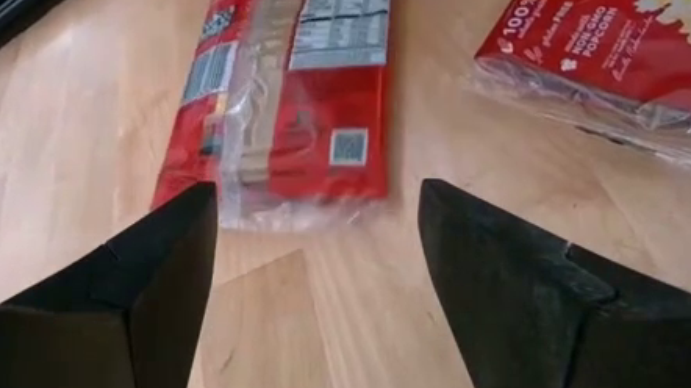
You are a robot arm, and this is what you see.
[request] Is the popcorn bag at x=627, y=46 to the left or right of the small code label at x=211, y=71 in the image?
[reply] Right
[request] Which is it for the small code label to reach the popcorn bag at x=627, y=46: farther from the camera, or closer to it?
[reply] Closer
